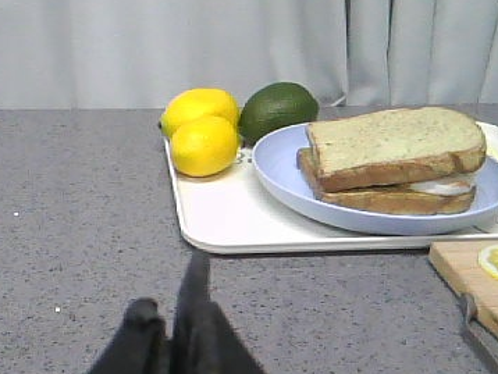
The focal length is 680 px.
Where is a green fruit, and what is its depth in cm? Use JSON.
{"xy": [278, 109], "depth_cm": 70.0}
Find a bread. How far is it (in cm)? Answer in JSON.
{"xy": [392, 142], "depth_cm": 59.0}
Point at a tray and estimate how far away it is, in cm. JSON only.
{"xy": [223, 209], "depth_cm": 60.3}
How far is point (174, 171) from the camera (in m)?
0.671
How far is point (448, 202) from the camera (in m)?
0.566
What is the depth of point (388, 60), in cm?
86.1
